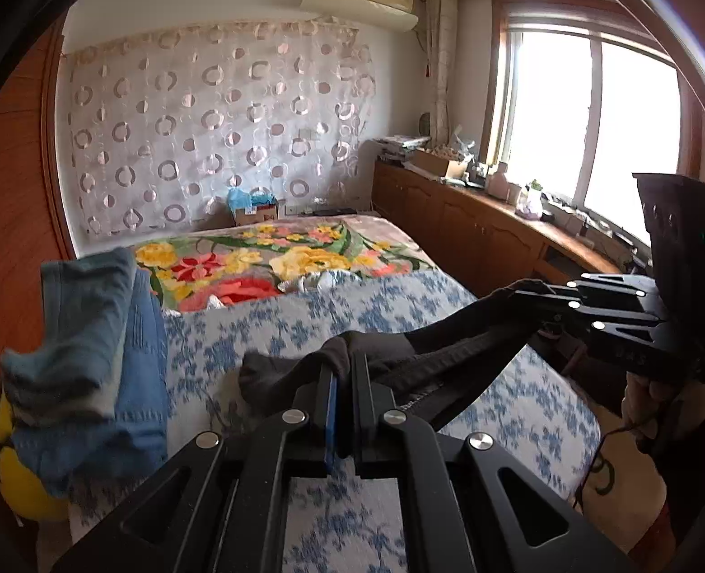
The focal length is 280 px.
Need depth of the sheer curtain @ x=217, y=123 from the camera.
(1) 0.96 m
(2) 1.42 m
(2) 1.42 m

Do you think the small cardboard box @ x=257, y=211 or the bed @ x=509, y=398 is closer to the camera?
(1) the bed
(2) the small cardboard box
(1) the bed

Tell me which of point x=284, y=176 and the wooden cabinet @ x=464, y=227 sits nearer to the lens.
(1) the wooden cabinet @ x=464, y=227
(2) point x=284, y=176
(1) the wooden cabinet @ x=464, y=227

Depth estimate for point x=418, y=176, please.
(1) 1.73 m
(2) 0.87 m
(1) 1.73 m

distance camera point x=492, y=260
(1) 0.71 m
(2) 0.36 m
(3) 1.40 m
(3) 1.40 m

